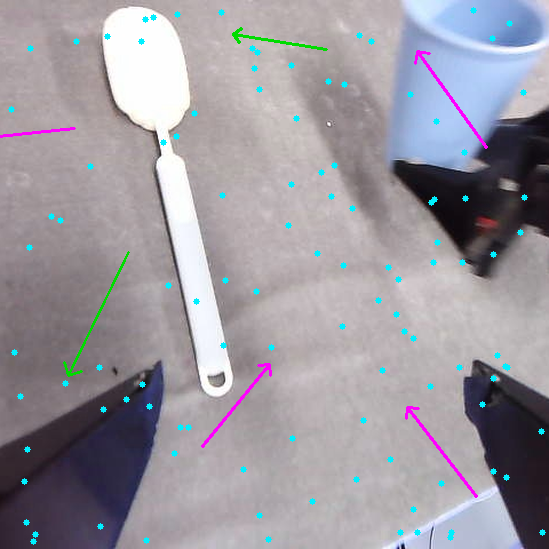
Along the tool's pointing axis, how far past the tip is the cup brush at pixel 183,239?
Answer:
8.3 inches
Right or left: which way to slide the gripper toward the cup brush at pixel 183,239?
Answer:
left
